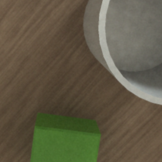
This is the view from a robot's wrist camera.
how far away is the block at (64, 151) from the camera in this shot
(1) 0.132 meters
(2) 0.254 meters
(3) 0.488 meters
2
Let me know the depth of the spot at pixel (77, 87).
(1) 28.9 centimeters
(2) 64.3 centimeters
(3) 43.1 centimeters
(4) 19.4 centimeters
1
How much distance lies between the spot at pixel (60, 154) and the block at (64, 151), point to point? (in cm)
0.3 centimeters.
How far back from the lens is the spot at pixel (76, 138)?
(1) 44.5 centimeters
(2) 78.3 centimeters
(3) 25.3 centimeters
3
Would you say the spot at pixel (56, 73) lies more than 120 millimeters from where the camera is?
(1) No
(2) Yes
2
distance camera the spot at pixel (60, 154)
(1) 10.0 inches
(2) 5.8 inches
1
